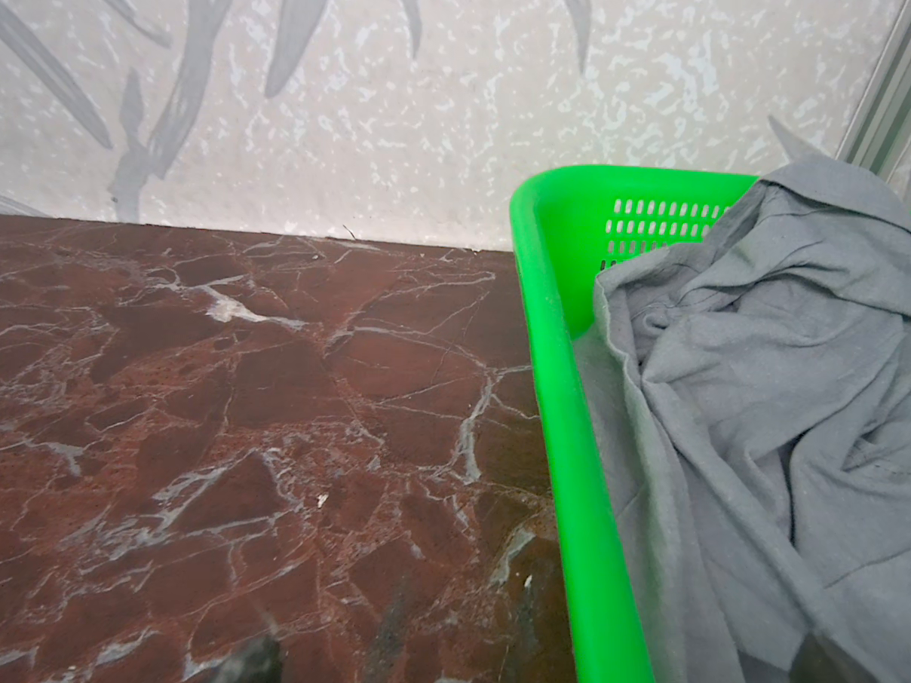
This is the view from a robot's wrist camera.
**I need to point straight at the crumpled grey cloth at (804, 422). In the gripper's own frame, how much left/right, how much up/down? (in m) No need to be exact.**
right by 0.14 m; down by 0.05 m

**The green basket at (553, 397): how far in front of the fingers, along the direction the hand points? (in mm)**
approximately 78 mm

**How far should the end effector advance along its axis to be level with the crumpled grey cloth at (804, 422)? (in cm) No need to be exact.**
approximately 15 cm

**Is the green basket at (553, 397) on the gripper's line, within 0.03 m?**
yes

